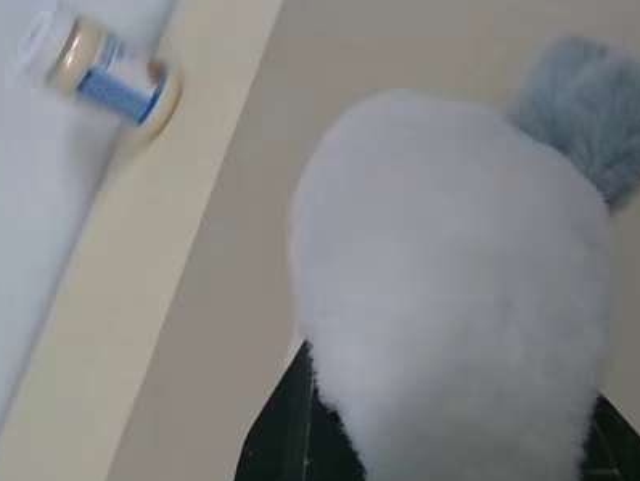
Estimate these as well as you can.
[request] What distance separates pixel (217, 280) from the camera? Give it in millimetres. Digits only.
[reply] 360
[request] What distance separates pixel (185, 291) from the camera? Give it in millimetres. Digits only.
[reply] 384
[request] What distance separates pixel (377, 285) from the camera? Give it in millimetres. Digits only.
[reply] 65
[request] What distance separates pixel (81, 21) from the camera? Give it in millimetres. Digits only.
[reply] 465
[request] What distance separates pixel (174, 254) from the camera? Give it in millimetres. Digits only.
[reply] 418
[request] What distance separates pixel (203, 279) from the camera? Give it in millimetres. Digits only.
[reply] 374
